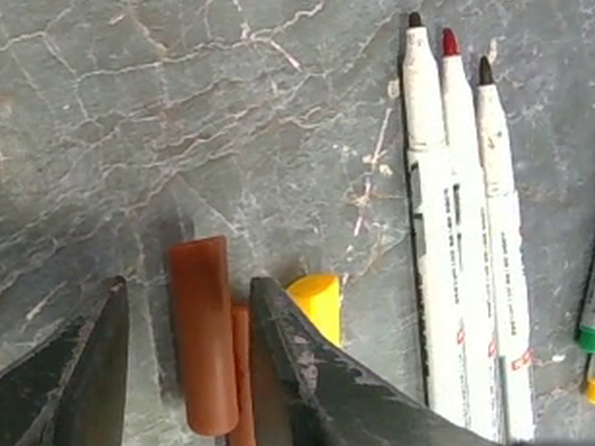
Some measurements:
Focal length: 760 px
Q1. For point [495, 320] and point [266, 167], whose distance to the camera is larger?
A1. point [495, 320]

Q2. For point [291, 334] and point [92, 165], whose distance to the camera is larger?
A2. point [92, 165]

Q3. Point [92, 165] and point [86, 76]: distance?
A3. 0.7 inches

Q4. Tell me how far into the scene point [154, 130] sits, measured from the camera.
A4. 5.9 inches

